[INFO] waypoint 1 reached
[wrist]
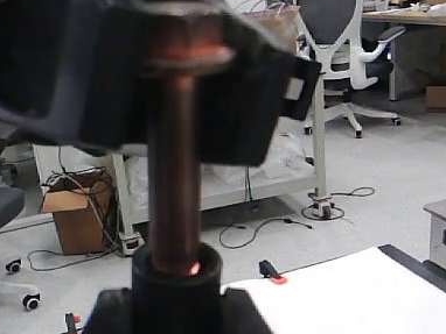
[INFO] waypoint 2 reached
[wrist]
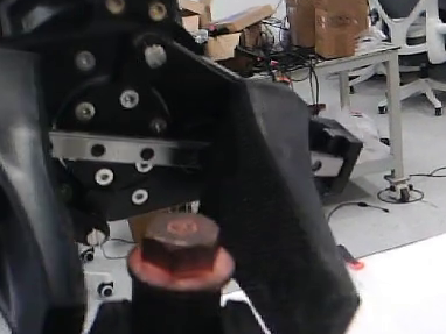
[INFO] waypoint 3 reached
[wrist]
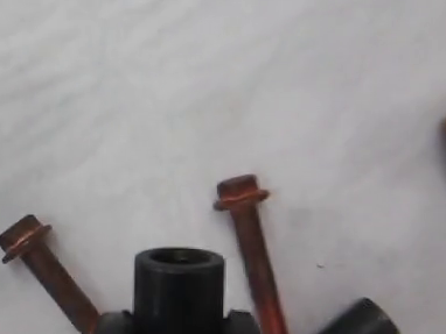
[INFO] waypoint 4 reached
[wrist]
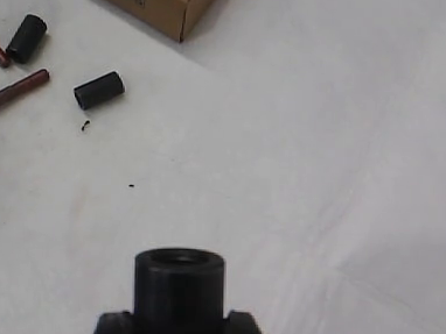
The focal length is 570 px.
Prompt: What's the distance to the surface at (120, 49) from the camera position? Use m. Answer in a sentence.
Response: From the lens, the surface at (120, 49) is about 0.43 m away.

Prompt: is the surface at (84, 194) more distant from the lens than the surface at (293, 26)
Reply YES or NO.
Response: NO.

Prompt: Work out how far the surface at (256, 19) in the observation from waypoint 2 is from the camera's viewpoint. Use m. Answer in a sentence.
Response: The camera sees the surface at (256, 19) in the observation from waypoint 2 at a depth of 2.60 m.

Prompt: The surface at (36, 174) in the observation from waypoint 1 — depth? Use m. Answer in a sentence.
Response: The surface at (36, 174) in the observation from waypoint 1 is at a depth of 3.38 m.

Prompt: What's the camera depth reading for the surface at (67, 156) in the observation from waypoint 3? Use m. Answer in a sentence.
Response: The image puts the surface at (67, 156) in the observation from waypoint 3 at a depth of 0.20 m.

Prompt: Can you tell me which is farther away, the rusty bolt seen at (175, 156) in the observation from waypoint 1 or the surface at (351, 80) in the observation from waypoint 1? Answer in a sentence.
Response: Between the rusty bolt seen at (175, 156) in the observation from waypoint 1 and the surface at (351, 80) in the observation from waypoint 1, the object deeper in the scene is the surface at (351, 80) in the observation from waypoint 1.

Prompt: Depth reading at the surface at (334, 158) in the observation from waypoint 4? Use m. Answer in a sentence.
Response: The distance from the camera to the surface at (334, 158) in the observation from waypoint 4 is 0.43 m.

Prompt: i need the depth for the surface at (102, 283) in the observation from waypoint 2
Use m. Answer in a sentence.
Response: The z-distance from the camera to the surface at (102, 283) in the observation from waypoint 2 is 2.21 m.

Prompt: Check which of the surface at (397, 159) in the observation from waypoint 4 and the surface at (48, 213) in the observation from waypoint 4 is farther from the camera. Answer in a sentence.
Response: For the surface at (397, 159) in the observation from waypoint 4 versus the surface at (48, 213) in the observation from waypoint 4, the deeper object is the surface at (397, 159) in the observation from waypoint 4.

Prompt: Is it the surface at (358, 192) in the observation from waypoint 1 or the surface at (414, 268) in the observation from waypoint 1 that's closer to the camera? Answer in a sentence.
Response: Between the surface at (358, 192) in the observation from waypoint 1 and the surface at (414, 268) in the observation from waypoint 1, the one closer to the camera is the surface at (414, 268) in the observation from waypoint 1.

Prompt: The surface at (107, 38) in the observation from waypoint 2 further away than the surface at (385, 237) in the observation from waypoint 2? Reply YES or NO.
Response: NO.

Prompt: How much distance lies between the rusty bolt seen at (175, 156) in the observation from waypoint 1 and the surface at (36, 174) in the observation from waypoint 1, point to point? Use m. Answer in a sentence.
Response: The straight-line distance between the rusty bolt seen at (175, 156) in the observation from waypoint 1 and the surface at (36, 174) in the observation from waypoint 1 is 3.46 m.

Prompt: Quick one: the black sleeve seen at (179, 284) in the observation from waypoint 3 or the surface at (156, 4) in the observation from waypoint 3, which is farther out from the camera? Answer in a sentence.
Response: Looking at the surface at (156, 4) in the observation from waypoint 3 and the black sleeve seen at (179, 284) in the observation from waypoint 3, the one further back is the surface at (156, 4) in the observation from waypoint 3.

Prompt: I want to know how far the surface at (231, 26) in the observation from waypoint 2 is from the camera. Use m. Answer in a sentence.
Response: The surface at (231, 26) in the observation from waypoint 2 sits 2.50 m from the camera.

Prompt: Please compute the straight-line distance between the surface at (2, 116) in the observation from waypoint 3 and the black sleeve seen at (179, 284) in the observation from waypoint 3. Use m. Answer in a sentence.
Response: Between the surface at (2, 116) in the observation from waypoint 3 and the black sleeve seen at (179, 284) in the observation from waypoint 3, the distance is 0.12 m.

